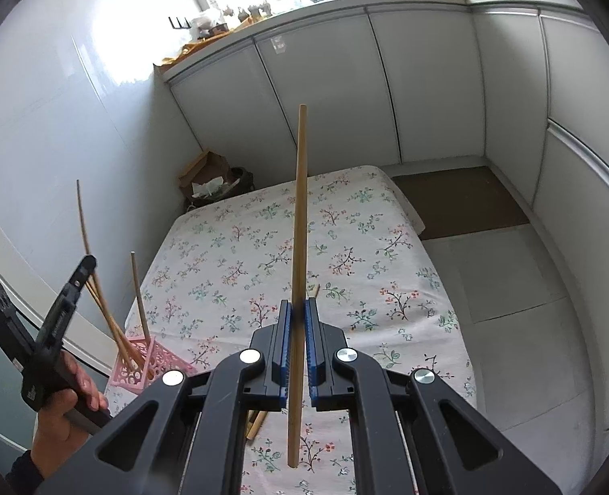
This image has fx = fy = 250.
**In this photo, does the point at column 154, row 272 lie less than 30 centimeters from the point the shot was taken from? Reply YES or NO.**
NO.

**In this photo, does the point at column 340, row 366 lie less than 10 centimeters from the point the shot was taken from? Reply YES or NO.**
YES.

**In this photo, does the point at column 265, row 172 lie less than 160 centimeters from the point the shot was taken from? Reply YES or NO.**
YES.

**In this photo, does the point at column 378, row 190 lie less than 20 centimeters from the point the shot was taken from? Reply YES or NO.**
NO.

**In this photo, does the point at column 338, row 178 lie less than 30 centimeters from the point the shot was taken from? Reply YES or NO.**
NO.

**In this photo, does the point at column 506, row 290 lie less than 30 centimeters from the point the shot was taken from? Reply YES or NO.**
NO.

